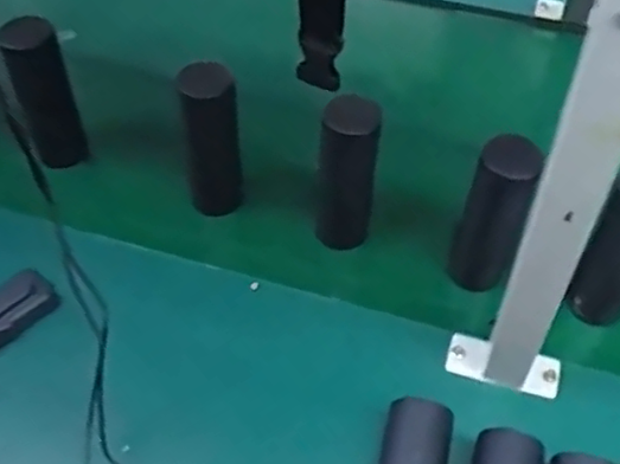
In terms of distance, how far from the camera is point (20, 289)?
0.722 m

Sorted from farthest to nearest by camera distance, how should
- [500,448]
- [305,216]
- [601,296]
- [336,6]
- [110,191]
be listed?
[110,191], [305,216], [601,296], [500,448], [336,6]

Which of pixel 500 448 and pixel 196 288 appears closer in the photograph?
pixel 500 448

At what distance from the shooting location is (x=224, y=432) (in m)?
0.732

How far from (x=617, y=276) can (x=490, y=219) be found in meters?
0.131

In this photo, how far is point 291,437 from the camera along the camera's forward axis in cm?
74.1

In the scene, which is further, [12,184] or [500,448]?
[12,184]

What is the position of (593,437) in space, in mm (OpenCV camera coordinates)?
(251, 182, 643)

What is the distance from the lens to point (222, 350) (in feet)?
2.370

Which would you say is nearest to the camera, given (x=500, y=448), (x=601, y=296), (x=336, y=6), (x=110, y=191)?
(x=336, y=6)

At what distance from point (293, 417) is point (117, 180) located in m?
0.336

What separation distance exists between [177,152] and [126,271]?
180 millimetres

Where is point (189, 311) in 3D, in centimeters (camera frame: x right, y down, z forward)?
(-11.6, 7.7, 71.8)

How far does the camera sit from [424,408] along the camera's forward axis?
59.8 centimetres

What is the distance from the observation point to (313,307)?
0.731 meters

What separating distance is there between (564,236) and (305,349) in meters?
0.323

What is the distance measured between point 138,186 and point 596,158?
556 millimetres

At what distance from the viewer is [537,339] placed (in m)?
0.581

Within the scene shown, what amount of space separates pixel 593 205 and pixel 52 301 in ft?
1.679

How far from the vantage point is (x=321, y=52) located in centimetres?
46.6

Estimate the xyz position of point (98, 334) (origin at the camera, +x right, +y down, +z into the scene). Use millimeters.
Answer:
(-171, 83, 607)

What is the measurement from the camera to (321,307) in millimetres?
733
